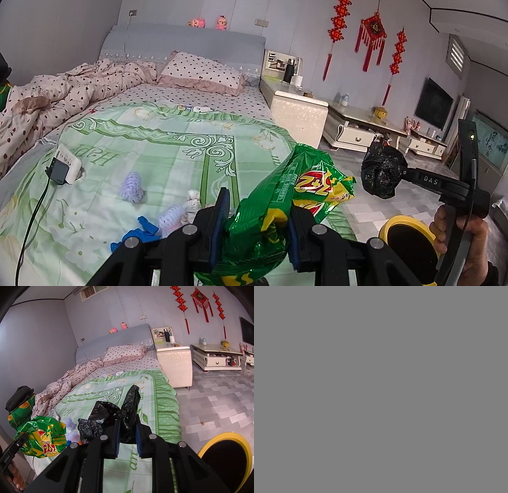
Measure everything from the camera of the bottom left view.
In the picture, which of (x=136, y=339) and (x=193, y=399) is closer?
(x=193, y=399)

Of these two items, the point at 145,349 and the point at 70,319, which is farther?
the point at 70,319

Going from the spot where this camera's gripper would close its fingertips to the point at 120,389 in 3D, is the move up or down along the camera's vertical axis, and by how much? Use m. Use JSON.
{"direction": "up", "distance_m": 0.069}

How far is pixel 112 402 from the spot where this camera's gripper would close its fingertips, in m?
0.480

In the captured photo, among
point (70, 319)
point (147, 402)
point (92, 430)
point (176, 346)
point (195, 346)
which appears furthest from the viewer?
point (70, 319)

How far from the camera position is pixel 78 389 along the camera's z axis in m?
0.898

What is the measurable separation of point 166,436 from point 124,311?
2.438 metres

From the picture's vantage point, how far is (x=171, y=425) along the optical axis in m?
0.341

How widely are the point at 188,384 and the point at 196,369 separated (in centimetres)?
82.1

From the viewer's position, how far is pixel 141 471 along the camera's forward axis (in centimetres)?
22.0

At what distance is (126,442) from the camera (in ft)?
0.353

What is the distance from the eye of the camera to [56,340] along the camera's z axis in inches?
63.93

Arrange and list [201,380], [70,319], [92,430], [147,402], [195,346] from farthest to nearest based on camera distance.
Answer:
1. [70,319]
2. [195,346]
3. [201,380]
4. [147,402]
5. [92,430]

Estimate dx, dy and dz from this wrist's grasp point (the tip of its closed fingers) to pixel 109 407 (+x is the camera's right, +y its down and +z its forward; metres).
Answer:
(-0.027, -0.018, 0.011)

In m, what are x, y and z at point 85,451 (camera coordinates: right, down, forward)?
(-0.034, 0.047, 0.065)

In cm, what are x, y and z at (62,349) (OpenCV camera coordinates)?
(-159.2, -112.9, 184.4)

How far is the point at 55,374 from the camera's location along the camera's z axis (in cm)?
168.6

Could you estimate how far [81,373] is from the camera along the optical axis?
158.7 centimetres

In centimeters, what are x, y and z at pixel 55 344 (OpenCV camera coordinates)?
(-167.9, -117.4, 160.8)

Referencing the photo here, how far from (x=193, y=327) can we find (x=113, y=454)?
2601 mm

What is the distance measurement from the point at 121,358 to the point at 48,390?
127.3 cm

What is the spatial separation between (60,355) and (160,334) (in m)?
2.286

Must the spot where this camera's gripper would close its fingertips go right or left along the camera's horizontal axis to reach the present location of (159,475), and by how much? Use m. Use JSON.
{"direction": "right", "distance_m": 0.017}

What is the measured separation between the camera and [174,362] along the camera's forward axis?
1055 millimetres

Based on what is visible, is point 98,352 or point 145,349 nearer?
point 145,349

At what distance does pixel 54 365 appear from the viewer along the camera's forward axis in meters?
1.651

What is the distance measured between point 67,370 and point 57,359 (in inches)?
15.41
